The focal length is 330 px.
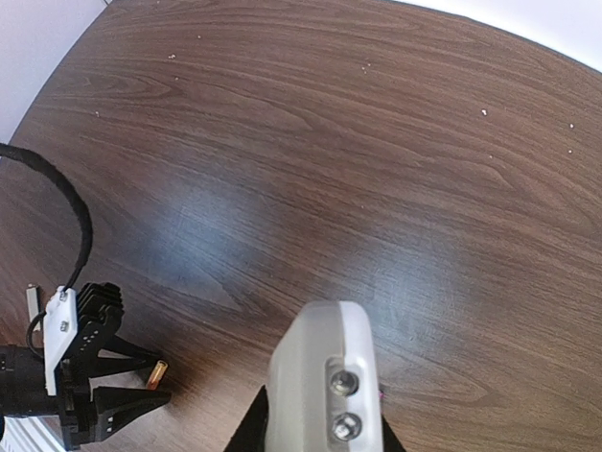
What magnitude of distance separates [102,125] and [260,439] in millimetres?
468

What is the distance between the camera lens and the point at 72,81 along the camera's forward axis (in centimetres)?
45.8

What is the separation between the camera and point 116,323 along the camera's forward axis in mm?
170

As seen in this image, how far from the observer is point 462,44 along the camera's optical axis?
1.051ft

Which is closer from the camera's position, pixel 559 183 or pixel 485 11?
pixel 559 183

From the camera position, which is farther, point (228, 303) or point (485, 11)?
point (485, 11)

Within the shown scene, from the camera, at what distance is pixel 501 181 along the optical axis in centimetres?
26.4

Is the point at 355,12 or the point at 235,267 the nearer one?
the point at 235,267

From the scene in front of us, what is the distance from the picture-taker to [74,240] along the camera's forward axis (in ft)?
1.110

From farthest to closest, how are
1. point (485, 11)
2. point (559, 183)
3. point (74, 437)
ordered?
point (485, 11)
point (559, 183)
point (74, 437)

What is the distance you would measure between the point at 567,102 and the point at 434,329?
12.20 inches

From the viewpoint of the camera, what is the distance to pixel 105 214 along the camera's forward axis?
1.109ft

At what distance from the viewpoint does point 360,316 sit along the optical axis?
6.5 cm

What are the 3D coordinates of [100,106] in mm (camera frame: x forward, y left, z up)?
(406, 305, 181)

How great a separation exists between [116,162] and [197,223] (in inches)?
6.30

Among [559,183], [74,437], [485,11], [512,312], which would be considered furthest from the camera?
[485,11]

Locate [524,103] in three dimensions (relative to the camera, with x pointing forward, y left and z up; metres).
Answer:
(0.283, -0.247, 0.136)

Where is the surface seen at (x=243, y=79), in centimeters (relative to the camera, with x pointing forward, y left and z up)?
(35.7, 7.0, 17.4)

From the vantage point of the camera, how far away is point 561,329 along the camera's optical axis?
0.214m

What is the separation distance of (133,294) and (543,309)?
0.391 m

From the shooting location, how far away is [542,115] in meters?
0.275

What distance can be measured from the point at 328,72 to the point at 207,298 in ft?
0.886

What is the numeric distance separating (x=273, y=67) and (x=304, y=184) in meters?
0.163
